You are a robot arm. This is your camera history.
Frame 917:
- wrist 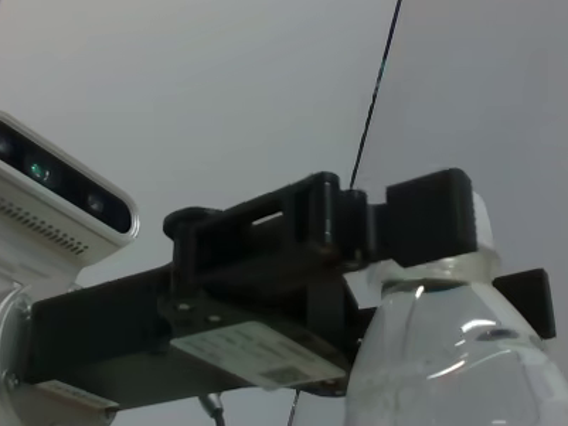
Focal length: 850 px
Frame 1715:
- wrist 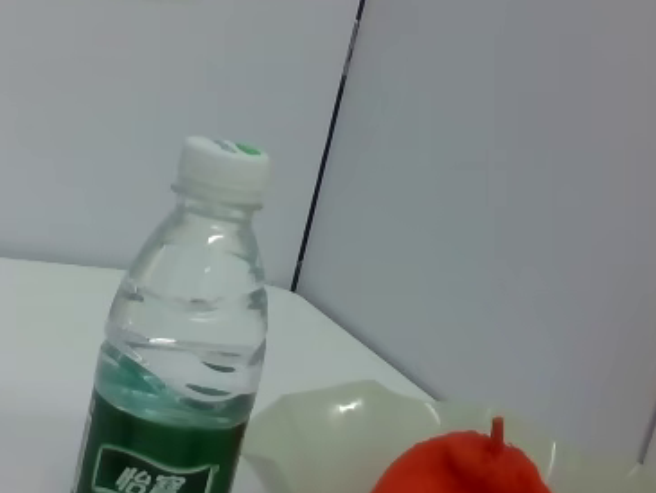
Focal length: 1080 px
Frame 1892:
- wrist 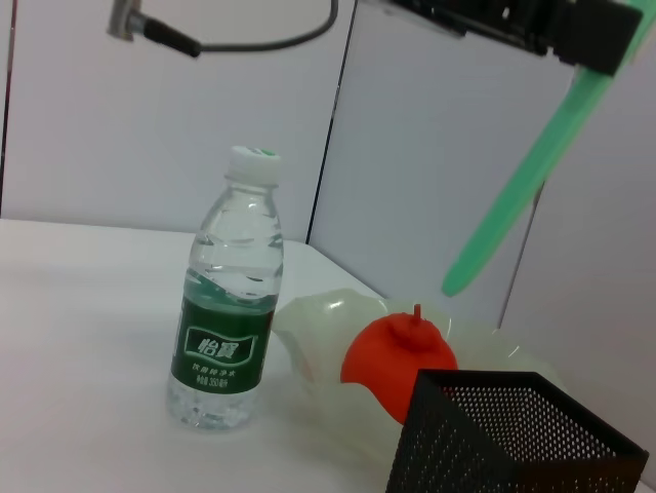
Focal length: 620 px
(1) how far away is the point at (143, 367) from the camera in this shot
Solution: about 461 mm
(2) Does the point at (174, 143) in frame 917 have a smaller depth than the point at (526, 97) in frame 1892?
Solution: no
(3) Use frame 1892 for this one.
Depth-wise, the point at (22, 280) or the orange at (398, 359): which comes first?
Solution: the orange at (398, 359)
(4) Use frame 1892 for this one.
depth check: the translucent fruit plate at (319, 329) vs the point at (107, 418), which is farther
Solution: the translucent fruit plate at (319, 329)
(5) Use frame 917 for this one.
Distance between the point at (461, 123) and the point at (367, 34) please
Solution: about 204 mm
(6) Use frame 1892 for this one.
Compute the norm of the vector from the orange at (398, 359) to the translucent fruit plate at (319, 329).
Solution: about 87 mm
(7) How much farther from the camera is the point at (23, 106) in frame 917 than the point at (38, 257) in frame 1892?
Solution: 178 mm
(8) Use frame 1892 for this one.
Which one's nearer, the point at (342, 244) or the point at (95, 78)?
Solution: the point at (95, 78)
